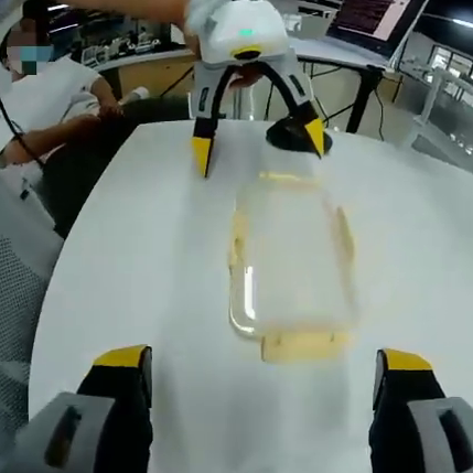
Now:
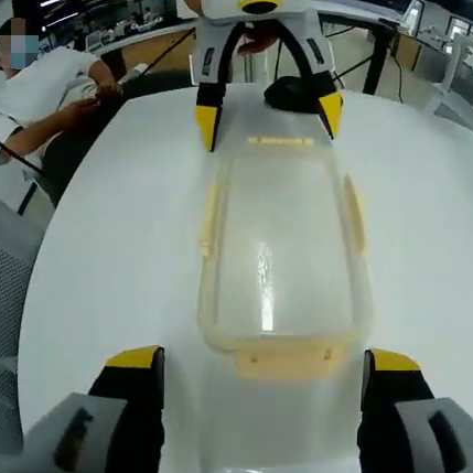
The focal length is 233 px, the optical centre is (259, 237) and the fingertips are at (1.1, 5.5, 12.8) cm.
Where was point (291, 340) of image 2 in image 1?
[306, 326]
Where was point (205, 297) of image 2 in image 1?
[235, 294]
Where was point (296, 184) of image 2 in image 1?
[296, 213]
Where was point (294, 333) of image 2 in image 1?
[310, 319]
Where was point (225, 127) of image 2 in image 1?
[217, 157]
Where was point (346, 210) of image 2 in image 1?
[337, 233]
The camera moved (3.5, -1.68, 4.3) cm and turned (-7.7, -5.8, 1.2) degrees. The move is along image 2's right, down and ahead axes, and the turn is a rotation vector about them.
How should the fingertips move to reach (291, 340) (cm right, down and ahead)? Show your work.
In image 1: (306, 326)
Lens distortion: small
Without the rotation = (306, 326) rotated by (7.7, 5.8, -1.2) degrees = (330, 292)
Shift in y = 292 - 340 = -48 px
Pixels from centre = 292 - 237 = 55 px
Depth = (focal length * move down - pixels from centre * move ahead) / shift = (233 * (-1.68) - 55 * 4.3) / (-48) = (-391.44 - 236.5) / (-48) = -627.94 / (-48) = 13.1 cm
Right of the camera ~ 2.0 cm
Down from the camera ~ 6.3 cm
Offset = (right, down, depth) - fingertips = (2.0, 6.3, 13.1) - (1.1, 5.5, 12.8) = (0.9, 0.8, 0.3) cm
Between the fingers? yes
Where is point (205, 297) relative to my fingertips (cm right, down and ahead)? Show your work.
In image 1: (235, 294)
Lens distortion: small
Without the rotation = (235, 294) rotated by (7.7, 5.8, -1.2) degrees = (260, 262)
Shift in x = 260 - 205 = 55 px
Pixels from centre = 260 - 259 = 1 px
Depth = (focal length * move right - pixels from centre * move ahead) / shift = (233 * 3.5 - 1 * 4.3) / 55 = (815.5 - 4.3) / 55 = 811.2 / 55 = 14.7 cm
Right of the camera ~ -3.6 cm
Down from the camera ~ 4.0 cm
Offset = (right, down, depth) - fingertips = (-3.6, 4.0, 14.7) - (1.1, 5.5, 12.8) = (-4.7, -1.5, 1.9) cm
Between the fingers? no
